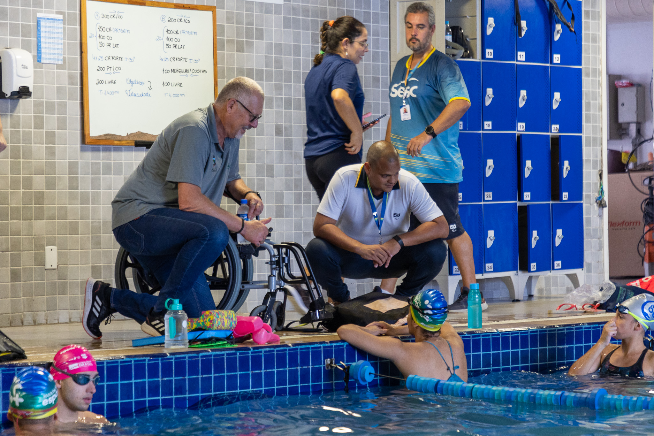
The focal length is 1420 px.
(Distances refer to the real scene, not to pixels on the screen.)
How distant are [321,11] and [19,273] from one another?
123 inches

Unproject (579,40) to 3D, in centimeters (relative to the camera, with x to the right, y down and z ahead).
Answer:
(203, -143, 1145)

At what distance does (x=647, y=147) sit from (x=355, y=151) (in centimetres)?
948

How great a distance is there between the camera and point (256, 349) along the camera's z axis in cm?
548

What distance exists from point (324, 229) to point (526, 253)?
4.34 meters

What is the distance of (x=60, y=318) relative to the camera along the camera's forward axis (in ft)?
29.2

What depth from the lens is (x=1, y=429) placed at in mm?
4512

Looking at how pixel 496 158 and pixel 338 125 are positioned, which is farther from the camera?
pixel 496 158

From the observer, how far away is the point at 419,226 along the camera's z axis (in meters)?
7.31

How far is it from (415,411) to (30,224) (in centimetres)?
437

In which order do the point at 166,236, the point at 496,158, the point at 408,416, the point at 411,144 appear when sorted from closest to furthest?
the point at 408,416 → the point at 166,236 → the point at 411,144 → the point at 496,158

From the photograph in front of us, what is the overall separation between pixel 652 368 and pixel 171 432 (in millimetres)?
2336

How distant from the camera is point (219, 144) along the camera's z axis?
6.32 metres

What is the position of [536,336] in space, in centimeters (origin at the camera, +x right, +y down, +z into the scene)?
(98, 55, 666)

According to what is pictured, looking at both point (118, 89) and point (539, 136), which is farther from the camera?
point (539, 136)

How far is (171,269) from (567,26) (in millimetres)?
5787

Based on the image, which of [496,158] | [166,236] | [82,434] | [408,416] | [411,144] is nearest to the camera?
[82,434]

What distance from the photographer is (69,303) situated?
897cm

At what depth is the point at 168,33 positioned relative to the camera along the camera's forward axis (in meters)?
9.57

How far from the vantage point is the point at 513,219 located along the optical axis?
10828 millimetres

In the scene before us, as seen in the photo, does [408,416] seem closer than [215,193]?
Yes

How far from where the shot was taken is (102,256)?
30.2 ft

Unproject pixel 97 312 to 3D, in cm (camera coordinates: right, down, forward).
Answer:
(-105, 43, 651)
